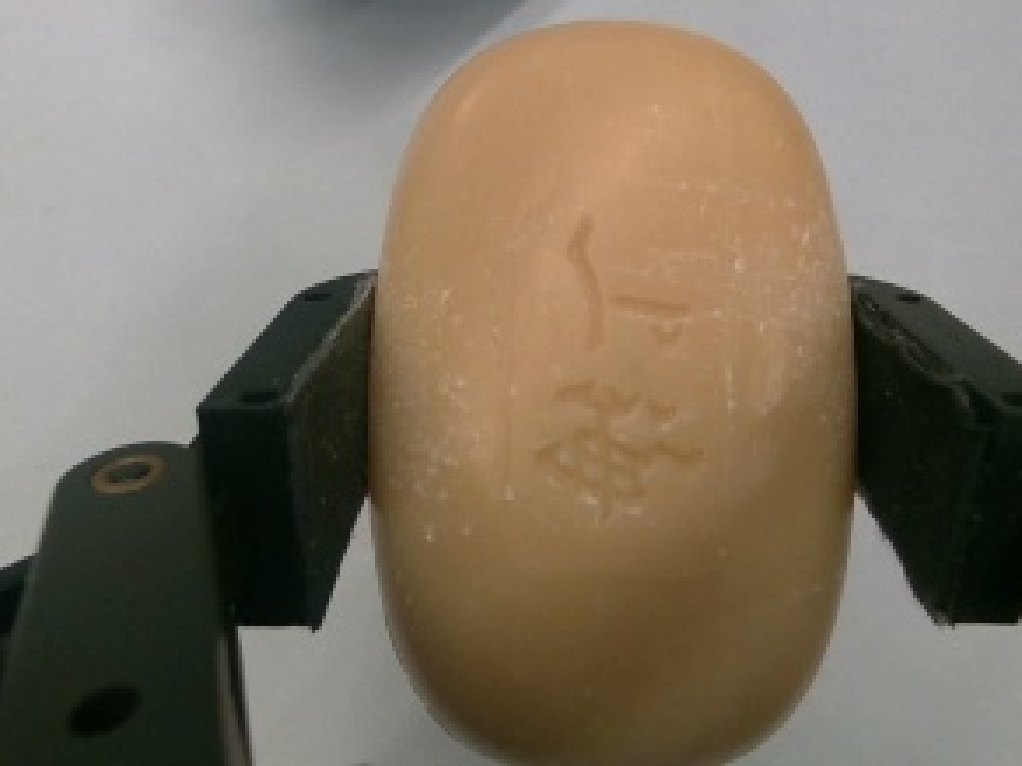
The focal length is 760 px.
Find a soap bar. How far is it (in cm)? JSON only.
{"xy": [614, 372], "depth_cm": 7.4}
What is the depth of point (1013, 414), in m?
0.07
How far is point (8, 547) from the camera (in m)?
0.18
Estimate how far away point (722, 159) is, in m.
0.08
